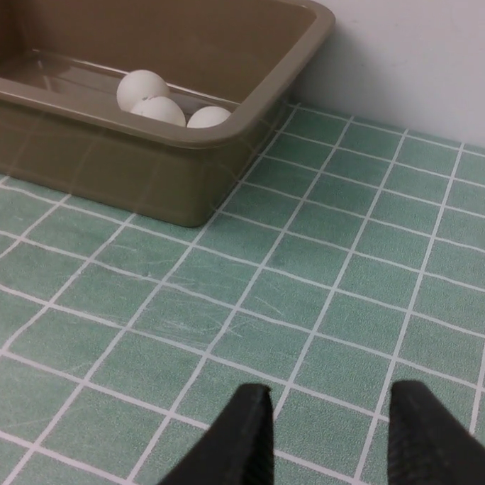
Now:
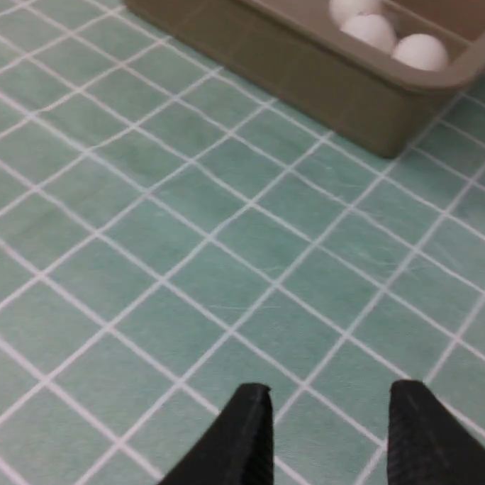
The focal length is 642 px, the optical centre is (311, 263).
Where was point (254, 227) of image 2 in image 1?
[54, 329]
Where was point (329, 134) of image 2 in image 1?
[131, 217]
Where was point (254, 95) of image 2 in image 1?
[45, 196]
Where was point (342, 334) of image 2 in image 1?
[165, 414]
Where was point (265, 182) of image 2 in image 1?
[63, 279]
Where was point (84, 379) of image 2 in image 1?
out of view
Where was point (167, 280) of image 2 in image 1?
out of view
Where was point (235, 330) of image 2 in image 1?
[39, 444]
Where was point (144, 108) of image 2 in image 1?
out of view
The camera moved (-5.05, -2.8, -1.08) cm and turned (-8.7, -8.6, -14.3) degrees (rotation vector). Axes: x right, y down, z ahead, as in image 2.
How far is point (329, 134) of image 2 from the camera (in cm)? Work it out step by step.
Match in image 1: (131, 217)
Lens distortion: small
With the camera's turn undone = (131, 217) rotated by (8.7, 8.6, 14.3) degrees = (256, 89)
Disparity in x = 256 - 329 = -73 px
Pixels from centre = 256 - 311 = -55 px
Depth = (focal length * move right - pixels from centre * move ahead) / disparity = (642 * (-5.05) - (-55) * (-1.08)) / (-73) = (-3242.1 - 59.4) / (-73) = -3301.5 / (-73) = 45.2 cm
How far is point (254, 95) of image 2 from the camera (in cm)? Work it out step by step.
Match in image 1: (45, 196)
Lens distortion: small
With the camera's turn undone = (45, 196) rotated by (8.7, 8.6, 14.3) degrees = (180, 50)
Disparity in x = 180 - 254 = -74 px
Pixels from centre = 180 - 311 = -131 px
Depth = (focal length * move right - pixels from centre * move ahead) / disparity = (642 * (-5.05) - (-131) * (-1.08)) / (-74) = (-3242.1 - 141.48) / (-74) = -3383.58 / (-74) = 45.7 cm
